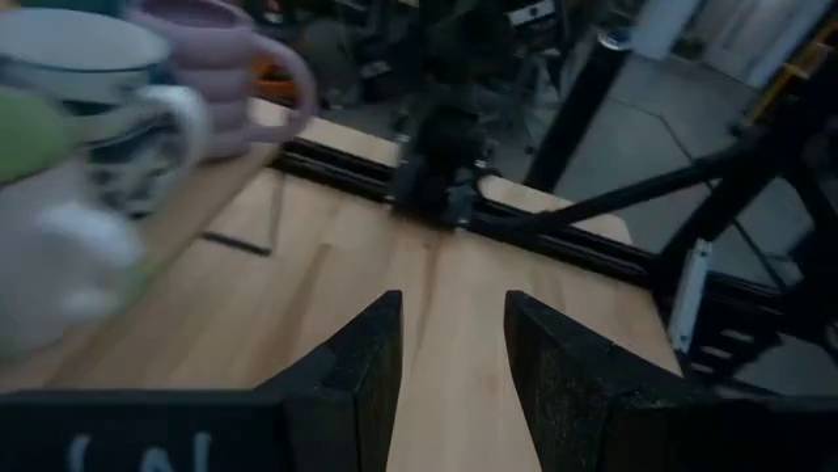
The gripper should point straight at the white handle seen at x=178, y=98. How far must it move in each in-plane direction? In inches, please. Use signs: + is right and up.
-5.7, +1.9

The gripper should point straight at the lilac mug. How far must it move in each in-plane direction? In inches, please. Positive means right and up.
-6.4, +2.8

Along the tool's pointing axis, how far past the tip is the white handle seen at x=178, y=98? In inches, please.
5.9

How far away along the pointing direction is the lilac mug from the gripper fingertips? In inches, please.
8.5

